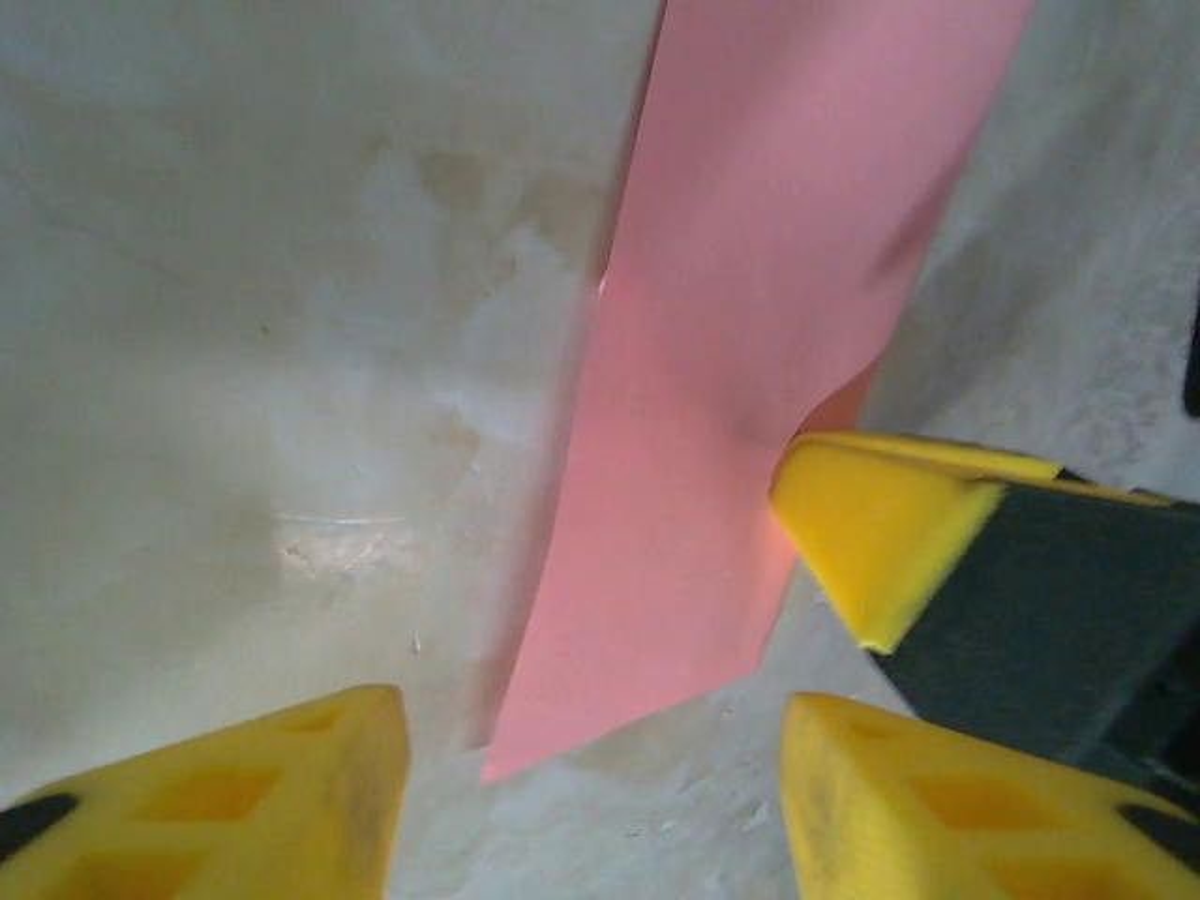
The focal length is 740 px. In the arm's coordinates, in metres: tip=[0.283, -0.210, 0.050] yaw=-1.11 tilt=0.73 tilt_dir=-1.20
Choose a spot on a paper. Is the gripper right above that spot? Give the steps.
Paper: pixel (807, 135)
Where the gripper would land: (435, 579)
Gap right in the image ≈ 0.082 m
Gap up in the image ≈ 0.062 m
Image right, in the arm's axes = (cos(yaw), sin(yaw)) = (cos(-1.11), sin(-1.11)) = (0.445, -0.896)
Image up, in the arm's axes = (-sin(yaw), cos(yaw)) = (0.896, 0.445)
Move = gap right × image right + gap up × image up = 0.082 × (0.445, -0.896) + 0.062 × (0.896, 0.445) = (0.092, -0.046) m
Goal = tip + move = (0.283, -0.210) + (0.092, -0.046) = (0.375, -0.256) m
Distance to move = √(0.092² + (-0.046)²) = 0.103 m
Lined up (within 0.02 m)? 0.103 ≥ 0.02, so no
